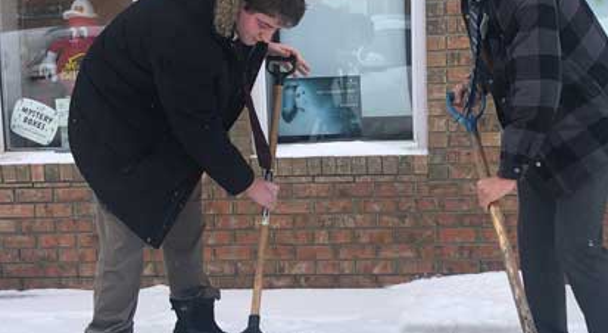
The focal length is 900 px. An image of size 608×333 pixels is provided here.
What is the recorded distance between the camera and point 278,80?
3854 mm

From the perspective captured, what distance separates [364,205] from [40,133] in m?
2.03

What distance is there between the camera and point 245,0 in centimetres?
309

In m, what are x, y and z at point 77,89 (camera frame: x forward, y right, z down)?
(3.44, -0.85, -0.29)

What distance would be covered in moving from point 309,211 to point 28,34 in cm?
203

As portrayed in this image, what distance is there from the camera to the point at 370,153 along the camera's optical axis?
16.6 feet

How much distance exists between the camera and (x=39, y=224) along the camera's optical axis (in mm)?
5340

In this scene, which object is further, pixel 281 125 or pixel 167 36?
pixel 281 125

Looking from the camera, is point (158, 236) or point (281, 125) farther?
point (281, 125)

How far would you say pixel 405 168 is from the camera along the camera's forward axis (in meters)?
5.01

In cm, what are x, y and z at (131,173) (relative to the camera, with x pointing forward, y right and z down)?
(330, -62, 2)

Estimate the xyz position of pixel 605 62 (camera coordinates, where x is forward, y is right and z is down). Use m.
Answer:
(3.07, 1.04, -0.36)

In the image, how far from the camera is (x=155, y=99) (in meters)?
3.30

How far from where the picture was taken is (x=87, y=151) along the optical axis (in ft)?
10.9

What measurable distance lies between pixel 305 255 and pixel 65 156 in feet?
5.10

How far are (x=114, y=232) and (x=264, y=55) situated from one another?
36.7 inches

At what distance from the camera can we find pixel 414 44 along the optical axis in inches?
201

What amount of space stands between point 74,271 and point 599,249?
3.29 meters

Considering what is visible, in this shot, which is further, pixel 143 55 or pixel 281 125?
pixel 281 125

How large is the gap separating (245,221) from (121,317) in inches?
71.4

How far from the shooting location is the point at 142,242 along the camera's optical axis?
3.40 metres
